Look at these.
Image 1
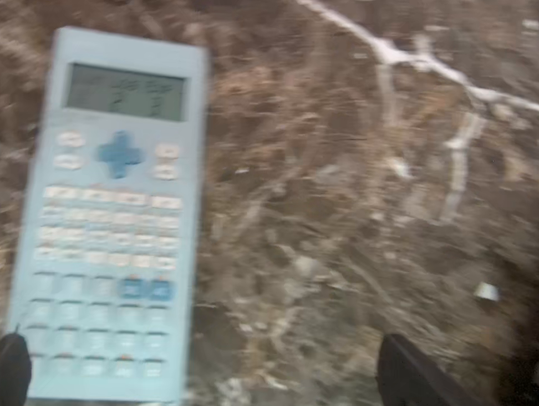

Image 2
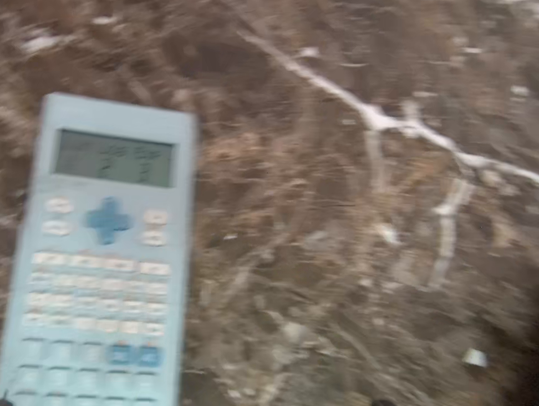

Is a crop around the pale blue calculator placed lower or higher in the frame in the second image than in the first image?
lower
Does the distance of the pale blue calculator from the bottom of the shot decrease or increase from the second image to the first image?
increase
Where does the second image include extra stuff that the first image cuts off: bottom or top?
top
